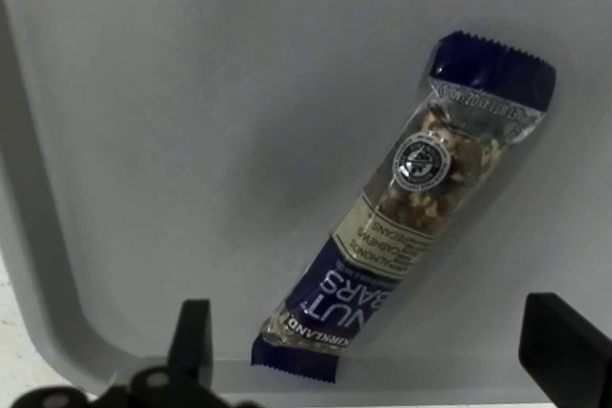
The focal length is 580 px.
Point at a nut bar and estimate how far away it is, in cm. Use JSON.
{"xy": [401, 213], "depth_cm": 21.0}
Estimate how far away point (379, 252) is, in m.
0.220
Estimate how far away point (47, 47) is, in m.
0.188
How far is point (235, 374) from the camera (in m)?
0.282
